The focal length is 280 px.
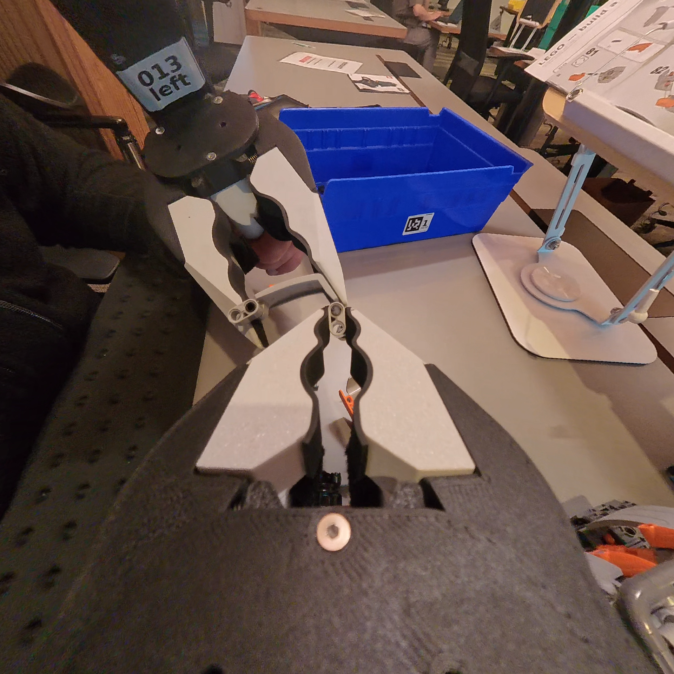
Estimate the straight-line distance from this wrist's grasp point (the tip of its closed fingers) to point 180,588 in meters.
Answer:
0.124

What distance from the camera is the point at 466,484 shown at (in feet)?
0.200

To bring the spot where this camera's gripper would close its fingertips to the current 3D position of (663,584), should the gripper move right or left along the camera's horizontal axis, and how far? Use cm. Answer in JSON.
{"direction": "right", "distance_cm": 11.9}

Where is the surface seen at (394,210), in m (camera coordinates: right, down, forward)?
(0.071, -0.157, 0.350)

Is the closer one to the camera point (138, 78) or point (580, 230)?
point (138, 78)

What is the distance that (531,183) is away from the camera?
0.570m

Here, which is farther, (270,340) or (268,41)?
(268,41)

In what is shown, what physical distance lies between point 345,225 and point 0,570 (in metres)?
0.383

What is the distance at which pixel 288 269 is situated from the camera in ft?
0.823

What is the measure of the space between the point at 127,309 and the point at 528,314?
43.9 cm

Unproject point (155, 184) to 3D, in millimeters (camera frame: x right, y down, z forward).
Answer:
(-109, -91, 170)

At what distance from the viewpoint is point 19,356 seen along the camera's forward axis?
0.206 meters

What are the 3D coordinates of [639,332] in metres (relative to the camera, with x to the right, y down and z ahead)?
(0.362, -0.005, 0.338)

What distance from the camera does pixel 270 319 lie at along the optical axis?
0.306 meters

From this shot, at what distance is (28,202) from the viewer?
26.9 cm

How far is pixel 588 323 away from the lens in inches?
13.44

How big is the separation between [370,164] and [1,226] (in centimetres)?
47.3

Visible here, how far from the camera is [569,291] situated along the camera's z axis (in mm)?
361

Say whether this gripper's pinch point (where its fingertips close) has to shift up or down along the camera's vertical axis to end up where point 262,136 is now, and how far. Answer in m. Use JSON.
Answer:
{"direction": "up", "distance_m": 0.105}

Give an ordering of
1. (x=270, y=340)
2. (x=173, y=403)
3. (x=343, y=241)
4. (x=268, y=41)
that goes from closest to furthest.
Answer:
(x=173, y=403) < (x=270, y=340) < (x=343, y=241) < (x=268, y=41)

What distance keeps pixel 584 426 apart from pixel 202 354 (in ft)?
1.206

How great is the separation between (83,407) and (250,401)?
21.8cm

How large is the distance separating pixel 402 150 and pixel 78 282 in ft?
1.670

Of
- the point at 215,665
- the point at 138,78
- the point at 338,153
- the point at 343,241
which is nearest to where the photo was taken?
the point at 215,665

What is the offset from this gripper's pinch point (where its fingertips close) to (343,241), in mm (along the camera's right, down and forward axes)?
(8, -109, 215)

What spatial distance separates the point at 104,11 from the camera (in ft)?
0.391

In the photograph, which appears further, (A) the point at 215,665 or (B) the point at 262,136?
(B) the point at 262,136
